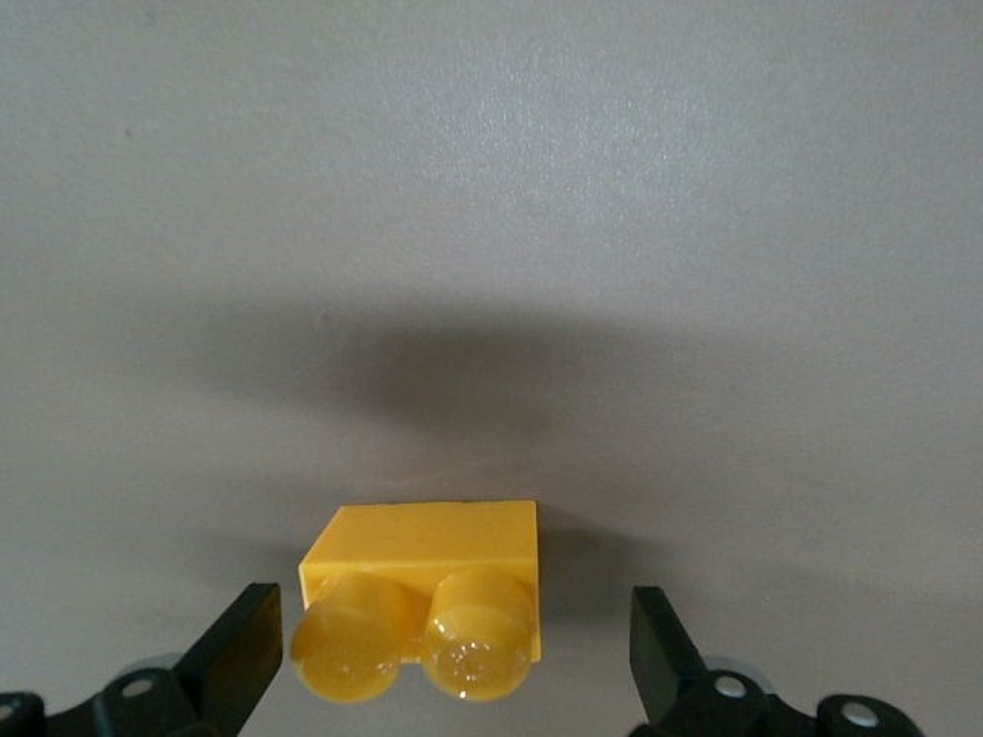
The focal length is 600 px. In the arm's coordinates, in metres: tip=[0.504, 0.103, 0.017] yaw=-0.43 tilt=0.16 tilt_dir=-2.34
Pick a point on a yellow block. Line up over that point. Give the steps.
Yellow block: pixel (423, 602)
Where the gripper would land: (458, 600)
Offset right in the picture ≈ -0.008 m
Offset up in the picture ≈ 0.007 m
Picture right, in the arm's axes = (cos(yaw), sin(yaw)) = (cos(-0.43), sin(-0.43)) = (0.909, -0.417)
Picture up, in the arm's axes = (-sin(yaw), cos(yaw)) = (0.417, 0.909)
Move = offset right × picture right + offset up × picture up = -0.008 × (0.909, -0.417) + 0.007 × (0.417, 0.909) = (-0.004, 0.010) m
Goal = tip + move = (0.504, 0.103) + (-0.004, 0.010) = (0.500, 0.113) m
Length of the move = √((-0.004)² + 0.010²) = 0.011 m
Lined up to begin with (within 0.02 m)? 0.011 < 0.02, so yes
